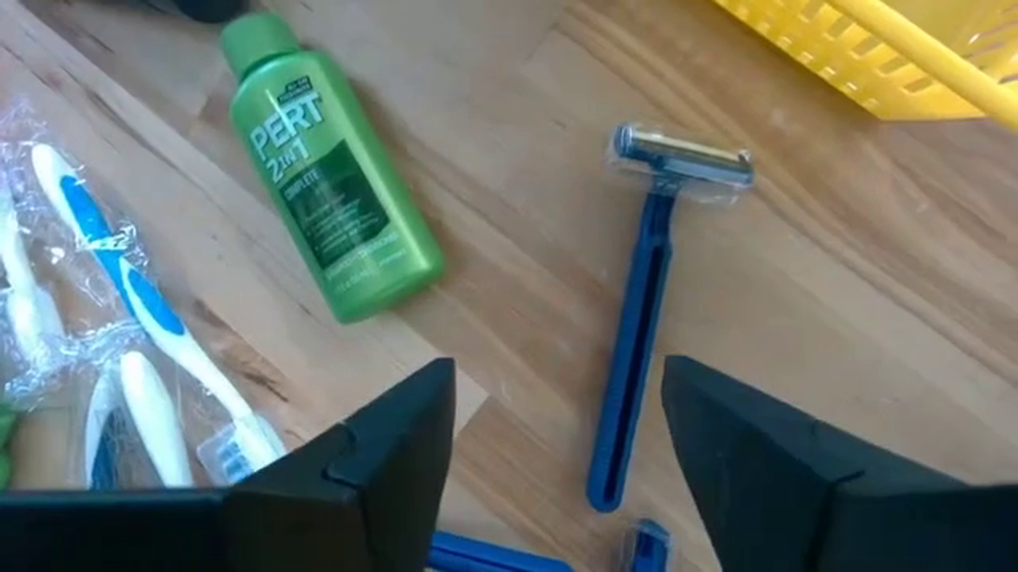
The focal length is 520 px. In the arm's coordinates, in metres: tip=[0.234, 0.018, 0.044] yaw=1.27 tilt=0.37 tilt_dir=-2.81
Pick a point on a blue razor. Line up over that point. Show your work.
Blue razor: pixel (646, 324)
Spot straight below the gripper: (591, 339)
Gap right in the picture ≈ 0.015 m
Gap up in the picture ≈ 0.006 m
Picture right, in the arm's axes = (cos(yaw), sin(yaw)) = (cos(1.27), sin(1.27)) = (0.296, 0.955)
Picture up, in the arm's axes = (-sin(yaw), cos(yaw)) = (-0.955, 0.296)
Move = gap right * picture right + gap up * picture up = 0.015 * (0.296, 0.955) + 0.006 * (-0.955, 0.296) = (-0.001, 0.016) m
New position = tip + move = (0.234, 0.018) + (-0.001, 0.016) = (0.233, 0.034) m
Length of the move = sqrt((-0.001)^2 + 0.016^2) = 0.016 m
Lined up already (within 0.02 m)? 0.016 < 0.02, so yes
